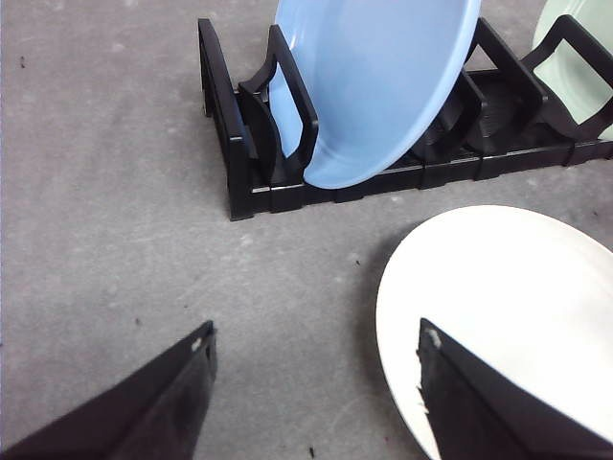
### How much distance lies between pixel column 56, row 328 and pixel column 397, row 265, point to point in mm? Leave out the unit.
209

### What's the distance from my viewpoint to pixel column 397, row 265 in mm? Leave out the unit.
286

### depth check: pixel column 27, row 351 beyond pixel column 205, row 335? Yes or no?
yes

